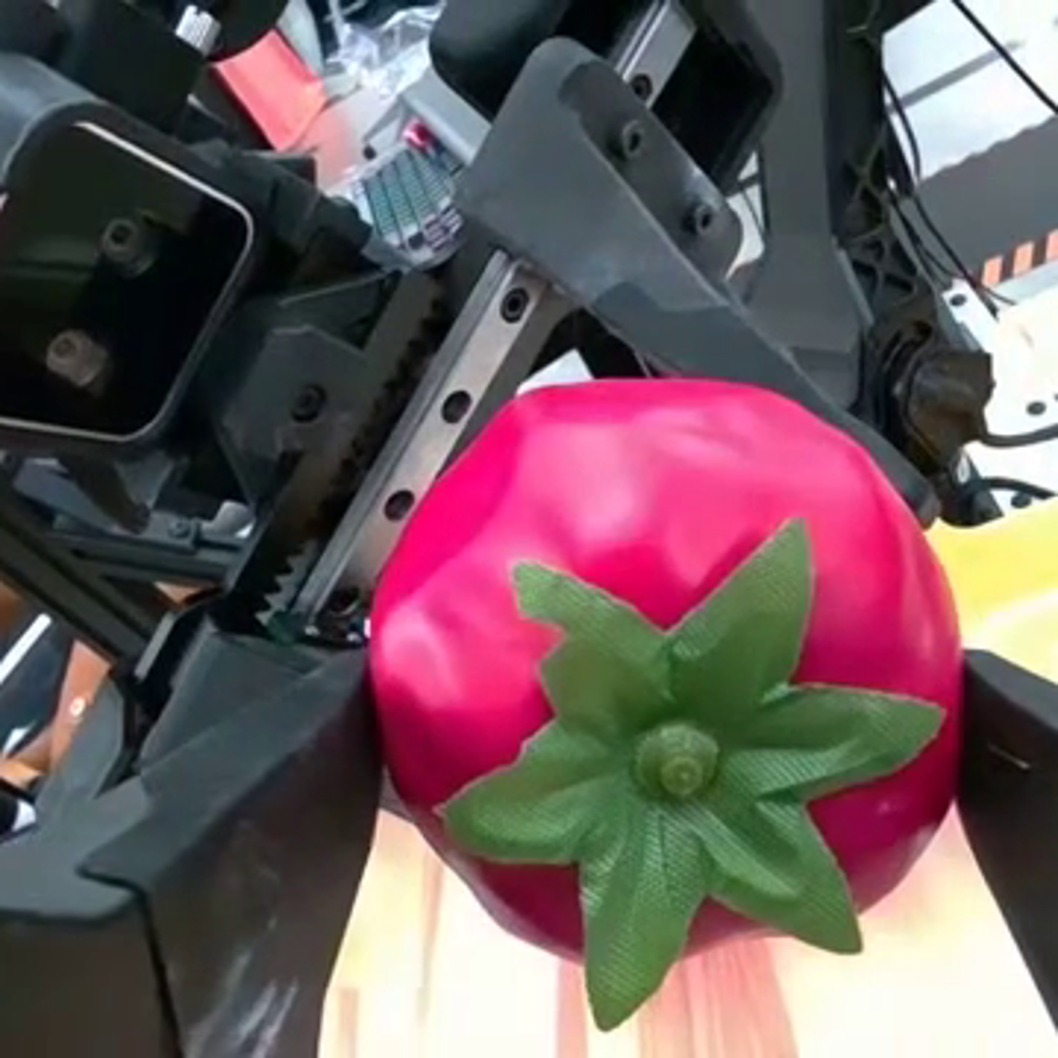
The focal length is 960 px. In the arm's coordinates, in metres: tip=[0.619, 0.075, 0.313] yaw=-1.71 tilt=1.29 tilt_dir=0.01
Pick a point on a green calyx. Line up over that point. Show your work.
Green calyx: at (659, 762)
Going straight down, the gripper lands at: (668, 698)
Gap right in the image ~ 0.005 m
Gap up in the image ~ -0.022 m
Image right, in the arm's axes = (cos(yaw), sin(yaw)) = (cos(-1.71), sin(-1.71)) = (-0.139, -0.990)
Image up, in the arm's axes = (-sin(yaw), cos(yaw)) = (0.990, -0.139)
Move = gap right * image right + gap up * image up = 0.005 * (-0.139, -0.990) + (-0.022) * (0.990, -0.139) = (-0.022, -0.002) m
Target = tip + move = (0.619, 0.075) + (-0.022, -0.002) = (0.597, 0.073) m
Length of the move = sqrt((-0.022)**2 + (-0.002)**2) = 0.022 m
Already lined up (within 0.02 m)? 0.022 >= 0.02, so no
